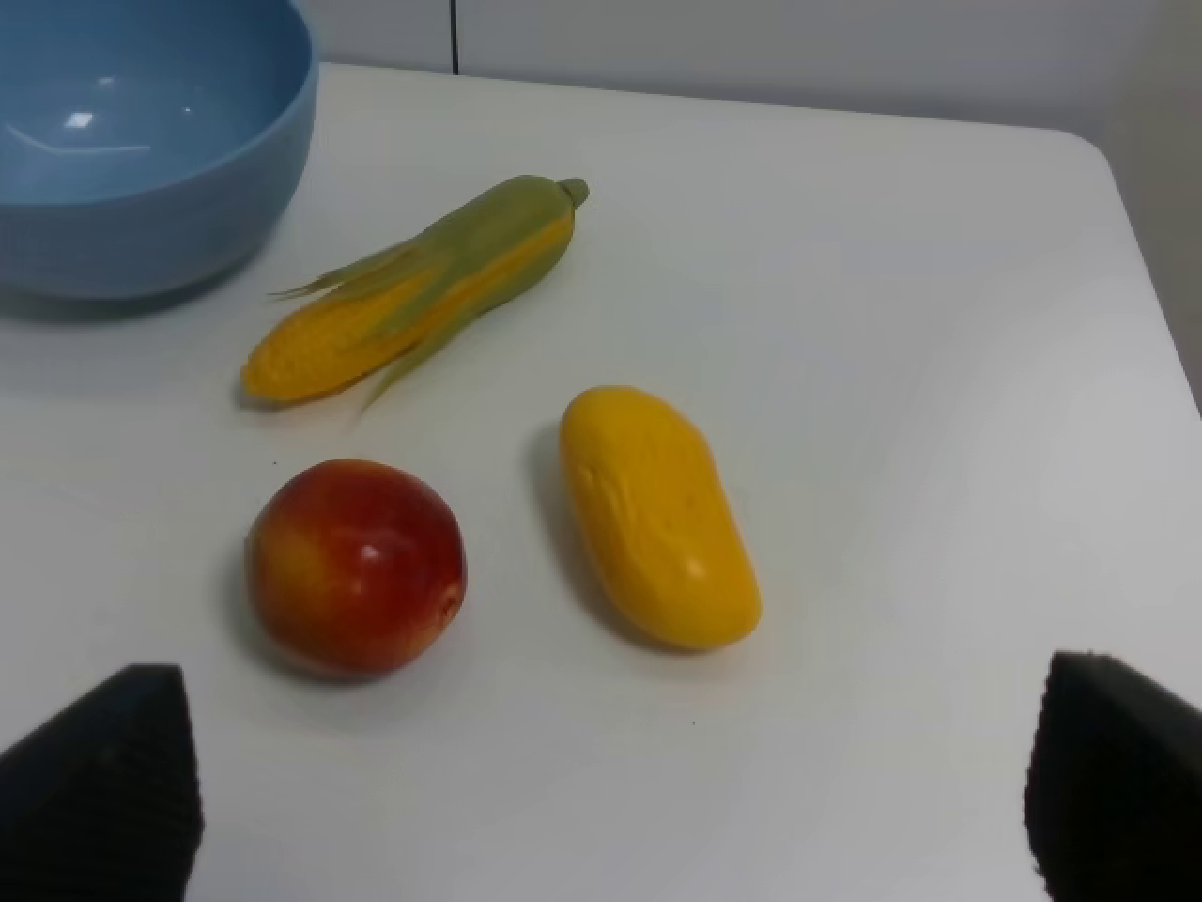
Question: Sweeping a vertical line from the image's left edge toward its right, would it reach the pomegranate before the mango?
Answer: yes

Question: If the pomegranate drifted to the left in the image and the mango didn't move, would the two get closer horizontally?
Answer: no

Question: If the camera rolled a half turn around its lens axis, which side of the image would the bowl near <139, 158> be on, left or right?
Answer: right

